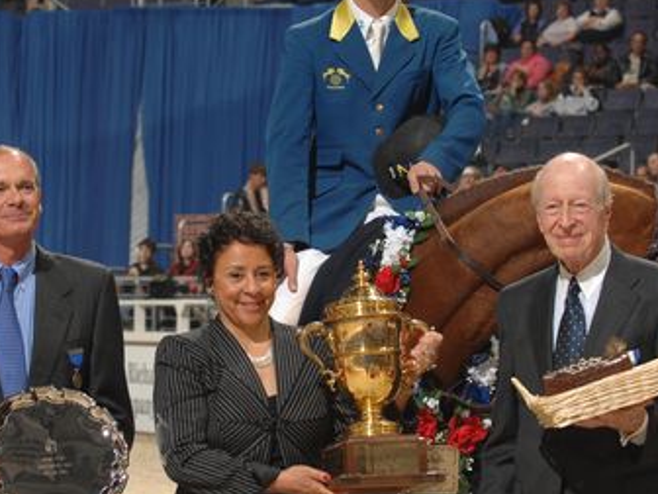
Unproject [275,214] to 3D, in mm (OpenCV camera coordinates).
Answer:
(-157, -94, 6253)

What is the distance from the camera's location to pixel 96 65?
2529 cm

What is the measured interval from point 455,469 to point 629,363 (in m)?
1.72

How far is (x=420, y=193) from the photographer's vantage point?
5.98 meters

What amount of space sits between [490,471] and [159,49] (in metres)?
20.7

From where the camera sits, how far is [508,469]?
4.61m

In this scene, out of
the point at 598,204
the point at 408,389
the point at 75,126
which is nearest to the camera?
the point at 598,204

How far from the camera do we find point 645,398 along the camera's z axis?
414 cm

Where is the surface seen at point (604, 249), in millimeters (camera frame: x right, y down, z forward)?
(578, 6, 4541)

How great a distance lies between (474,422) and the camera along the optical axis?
593 centimetres

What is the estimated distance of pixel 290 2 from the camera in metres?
24.5

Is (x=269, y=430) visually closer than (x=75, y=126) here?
Yes

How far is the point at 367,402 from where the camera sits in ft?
15.9

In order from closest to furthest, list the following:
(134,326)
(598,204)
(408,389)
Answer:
(598,204), (408,389), (134,326)

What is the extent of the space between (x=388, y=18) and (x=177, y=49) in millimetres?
18833

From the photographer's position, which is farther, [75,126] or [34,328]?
[75,126]

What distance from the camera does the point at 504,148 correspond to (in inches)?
794

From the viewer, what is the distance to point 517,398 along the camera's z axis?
181 inches

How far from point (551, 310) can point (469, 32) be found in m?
18.1

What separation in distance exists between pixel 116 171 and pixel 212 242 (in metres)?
20.5

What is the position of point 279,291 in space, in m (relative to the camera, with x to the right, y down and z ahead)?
(-0.14, 0.12, 6.08)

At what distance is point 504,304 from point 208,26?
66.7 feet

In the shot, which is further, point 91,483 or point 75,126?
point 75,126
